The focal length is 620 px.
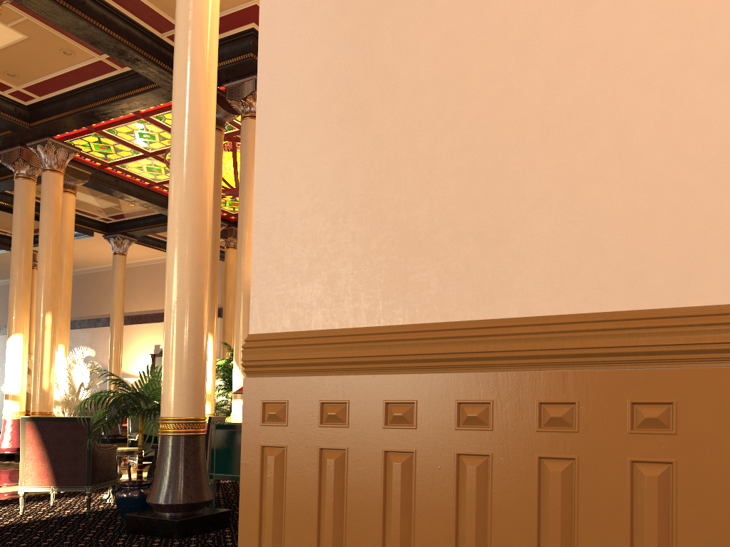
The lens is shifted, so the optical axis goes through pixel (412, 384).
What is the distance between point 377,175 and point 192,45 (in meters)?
3.53

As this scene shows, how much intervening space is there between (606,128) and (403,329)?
1.04m

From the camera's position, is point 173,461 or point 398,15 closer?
point 398,15

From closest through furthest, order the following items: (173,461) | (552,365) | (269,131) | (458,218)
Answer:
(552,365), (458,218), (269,131), (173,461)

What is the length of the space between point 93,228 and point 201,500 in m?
15.2

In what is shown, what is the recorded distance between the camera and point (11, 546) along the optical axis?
4434 millimetres

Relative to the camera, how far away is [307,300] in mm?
2746

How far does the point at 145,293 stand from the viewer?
22.1 meters

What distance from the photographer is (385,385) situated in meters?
2.53

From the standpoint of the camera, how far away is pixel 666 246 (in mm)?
2093

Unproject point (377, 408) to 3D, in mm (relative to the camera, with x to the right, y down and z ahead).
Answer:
(-148, 101, 2543)

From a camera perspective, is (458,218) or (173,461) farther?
(173,461)

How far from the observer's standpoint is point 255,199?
2906 mm

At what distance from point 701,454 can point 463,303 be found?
1.00 metres

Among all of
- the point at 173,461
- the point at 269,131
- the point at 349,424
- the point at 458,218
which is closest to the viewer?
the point at 458,218

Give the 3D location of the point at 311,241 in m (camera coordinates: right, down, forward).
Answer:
(-0.46, -0.63, 2.75)

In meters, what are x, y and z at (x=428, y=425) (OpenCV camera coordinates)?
(0.06, 0.16, 2.44)

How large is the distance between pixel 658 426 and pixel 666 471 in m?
0.15

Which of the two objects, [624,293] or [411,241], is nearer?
[624,293]

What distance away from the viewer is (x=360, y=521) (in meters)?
2.55

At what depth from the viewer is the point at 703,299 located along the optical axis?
6.67ft

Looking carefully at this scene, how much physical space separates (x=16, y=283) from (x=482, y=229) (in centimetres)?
1217

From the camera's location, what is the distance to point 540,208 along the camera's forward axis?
2294mm
